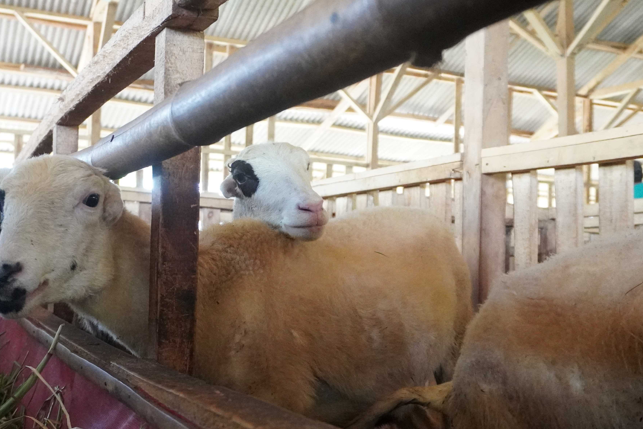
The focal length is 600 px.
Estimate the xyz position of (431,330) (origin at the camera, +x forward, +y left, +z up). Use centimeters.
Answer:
(348, -63, -68)

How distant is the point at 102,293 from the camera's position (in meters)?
2.66

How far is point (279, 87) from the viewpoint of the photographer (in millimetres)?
1226

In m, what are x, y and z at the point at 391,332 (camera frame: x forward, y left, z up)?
(3.17, -0.36, -0.63)

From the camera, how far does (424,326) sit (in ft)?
11.2

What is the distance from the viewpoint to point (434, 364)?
3.53m

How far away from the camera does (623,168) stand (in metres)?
3.17

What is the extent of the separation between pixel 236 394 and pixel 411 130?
70.1 feet

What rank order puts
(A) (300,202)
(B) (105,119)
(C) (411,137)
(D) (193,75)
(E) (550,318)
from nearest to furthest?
(E) (550,318) → (D) (193,75) → (A) (300,202) → (B) (105,119) → (C) (411,137)

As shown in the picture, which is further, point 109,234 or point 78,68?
point 78,68

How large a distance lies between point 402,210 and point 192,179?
6.36ft

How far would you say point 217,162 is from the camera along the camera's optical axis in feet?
66.1

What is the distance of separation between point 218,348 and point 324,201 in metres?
2.12

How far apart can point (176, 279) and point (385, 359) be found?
130 cm

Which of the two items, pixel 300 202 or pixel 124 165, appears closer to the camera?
pixel 124 165

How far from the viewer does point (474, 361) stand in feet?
6.37

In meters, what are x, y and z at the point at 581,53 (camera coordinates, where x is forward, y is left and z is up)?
(17.04, -6.90, 4.27)

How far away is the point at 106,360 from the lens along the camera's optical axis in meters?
1.95

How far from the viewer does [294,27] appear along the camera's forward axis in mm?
1164

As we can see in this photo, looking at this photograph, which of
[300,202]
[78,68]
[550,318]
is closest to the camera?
[550,318]

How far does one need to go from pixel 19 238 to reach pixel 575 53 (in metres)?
10.3

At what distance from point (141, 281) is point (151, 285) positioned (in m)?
0.39
